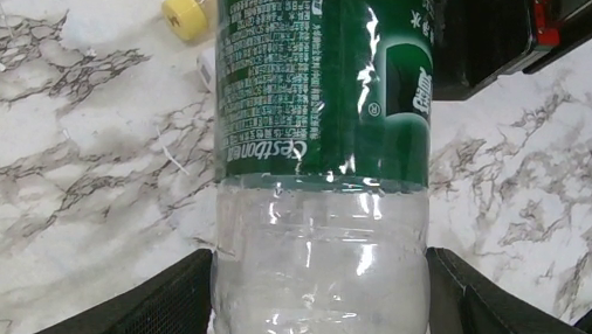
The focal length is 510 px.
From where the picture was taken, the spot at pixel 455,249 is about 17.3 inches away.
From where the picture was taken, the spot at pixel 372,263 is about 4.8 inches away.
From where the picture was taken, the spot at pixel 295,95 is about 4.8 inches away.
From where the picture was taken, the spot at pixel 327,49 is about 4.7 inches away.
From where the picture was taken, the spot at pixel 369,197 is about 4.8 inches away.
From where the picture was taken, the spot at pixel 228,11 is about 5.2 inches away.
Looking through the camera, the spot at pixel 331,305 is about 4.7 inches away.
